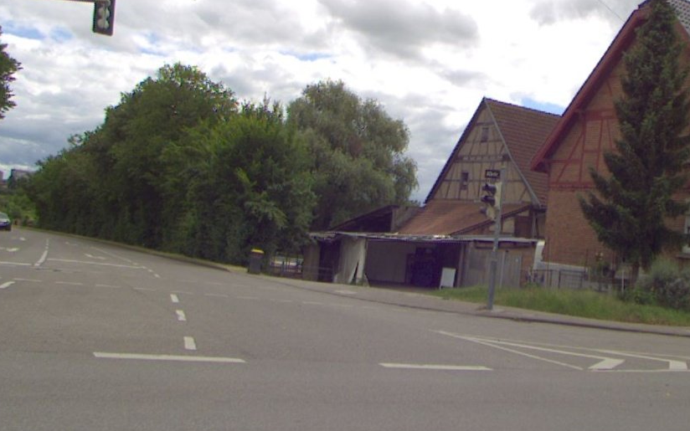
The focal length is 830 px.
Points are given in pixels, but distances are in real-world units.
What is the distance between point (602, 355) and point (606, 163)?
13061 millimetres

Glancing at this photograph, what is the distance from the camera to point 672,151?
25.1 m

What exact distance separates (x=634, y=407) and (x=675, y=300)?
45.8ft

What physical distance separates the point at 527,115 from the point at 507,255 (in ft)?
43.7

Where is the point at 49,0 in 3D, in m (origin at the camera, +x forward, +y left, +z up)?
(19.62, 6.67, 4.70)

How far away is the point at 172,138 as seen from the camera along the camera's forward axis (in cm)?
5965

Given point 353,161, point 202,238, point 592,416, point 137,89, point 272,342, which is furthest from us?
point 353,161

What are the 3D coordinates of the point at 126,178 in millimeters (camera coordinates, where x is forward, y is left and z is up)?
(65115, 16527, 2664)

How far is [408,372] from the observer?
924 cm

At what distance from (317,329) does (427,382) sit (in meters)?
4.72

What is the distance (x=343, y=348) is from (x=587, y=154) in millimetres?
22491

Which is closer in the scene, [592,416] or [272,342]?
[592,416]

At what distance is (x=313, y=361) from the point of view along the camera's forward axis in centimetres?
947

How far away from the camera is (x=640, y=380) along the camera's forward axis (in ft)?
33.8

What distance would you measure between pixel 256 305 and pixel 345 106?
2545 inches

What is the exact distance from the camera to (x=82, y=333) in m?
9.82

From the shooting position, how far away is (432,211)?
52.3 meters

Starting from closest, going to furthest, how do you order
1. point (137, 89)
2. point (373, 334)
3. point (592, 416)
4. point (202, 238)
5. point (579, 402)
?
point (592, 416) < point (579, 402) < point (373, 334) < point (202, 238) < point (137, 89)

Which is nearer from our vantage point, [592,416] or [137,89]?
[592,416]

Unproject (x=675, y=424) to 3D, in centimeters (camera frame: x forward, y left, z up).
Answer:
(782, -324, -198)

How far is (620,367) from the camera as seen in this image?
37.8ft

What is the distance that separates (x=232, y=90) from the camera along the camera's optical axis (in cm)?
6150

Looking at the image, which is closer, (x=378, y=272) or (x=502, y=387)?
(x=502, y=387)
